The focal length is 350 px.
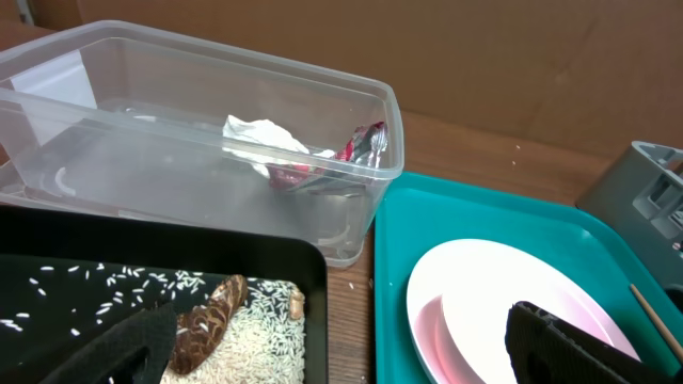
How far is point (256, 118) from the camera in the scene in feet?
1.370

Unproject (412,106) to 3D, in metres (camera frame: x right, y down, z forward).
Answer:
(0.122, -0.152, 0.607)

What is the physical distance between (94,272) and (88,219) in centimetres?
4.2

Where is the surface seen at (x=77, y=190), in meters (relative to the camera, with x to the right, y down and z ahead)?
(-0.218, -0.002, 0.282)

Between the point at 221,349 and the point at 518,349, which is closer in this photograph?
the point at 518,349

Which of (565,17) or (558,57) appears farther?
(558,57)

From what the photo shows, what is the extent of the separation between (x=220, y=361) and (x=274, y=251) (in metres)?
0.081

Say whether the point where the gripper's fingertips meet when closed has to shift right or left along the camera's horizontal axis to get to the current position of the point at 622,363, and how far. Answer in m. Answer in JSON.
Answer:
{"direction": "right", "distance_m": 0.051}

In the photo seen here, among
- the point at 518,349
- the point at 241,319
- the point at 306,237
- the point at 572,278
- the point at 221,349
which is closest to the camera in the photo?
the point at 518,349

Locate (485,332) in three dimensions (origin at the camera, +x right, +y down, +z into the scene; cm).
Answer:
(11.3, 11.0, 27.3)

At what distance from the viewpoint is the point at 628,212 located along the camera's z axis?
1.333ft

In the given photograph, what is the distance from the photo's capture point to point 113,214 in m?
0.281

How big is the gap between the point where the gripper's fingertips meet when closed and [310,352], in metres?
0.154

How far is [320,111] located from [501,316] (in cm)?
27.8

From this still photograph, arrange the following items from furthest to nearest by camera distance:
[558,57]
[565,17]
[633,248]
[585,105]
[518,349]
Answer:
[585,105] → [558,57] → [565,17] → [633,248] → [518,349]

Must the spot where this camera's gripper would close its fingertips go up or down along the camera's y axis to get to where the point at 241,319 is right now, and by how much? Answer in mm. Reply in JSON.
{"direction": "down", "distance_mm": 56}

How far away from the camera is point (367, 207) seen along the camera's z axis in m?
0.267

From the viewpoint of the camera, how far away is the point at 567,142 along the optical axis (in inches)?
24.57

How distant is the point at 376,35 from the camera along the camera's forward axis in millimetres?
543

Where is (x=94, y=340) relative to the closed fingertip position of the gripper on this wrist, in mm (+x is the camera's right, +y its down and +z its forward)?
(-47, -5, -29)

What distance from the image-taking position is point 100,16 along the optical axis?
56.8 cm

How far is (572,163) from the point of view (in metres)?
0.586

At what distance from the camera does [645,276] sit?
14.26 inches

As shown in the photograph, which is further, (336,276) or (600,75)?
(600,75)

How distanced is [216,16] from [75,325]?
495 millimetres

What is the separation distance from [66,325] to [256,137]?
0.224 metres

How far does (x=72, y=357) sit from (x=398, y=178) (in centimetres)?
37.2
